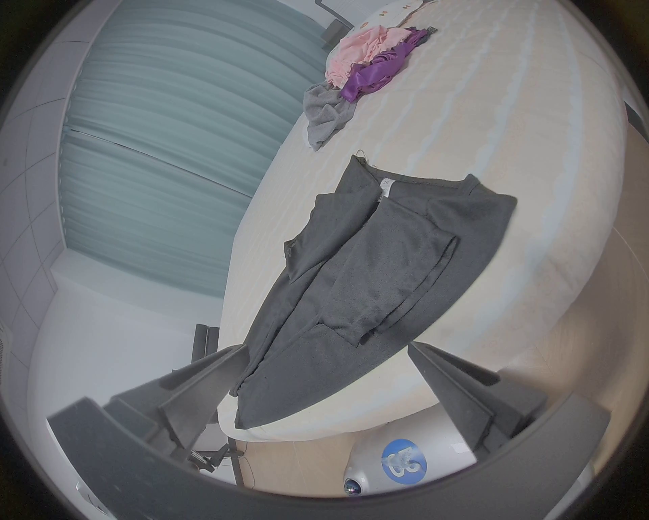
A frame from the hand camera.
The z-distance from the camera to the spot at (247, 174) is 145.9 centimeters.
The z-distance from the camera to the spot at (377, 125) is 25.2 centimeters.
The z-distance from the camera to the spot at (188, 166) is 122.5 centimeters.
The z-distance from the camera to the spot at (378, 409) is 12.9 centimeters.
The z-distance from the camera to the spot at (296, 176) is 49.7 centimeters.
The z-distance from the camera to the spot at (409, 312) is 13.2 centimeters.
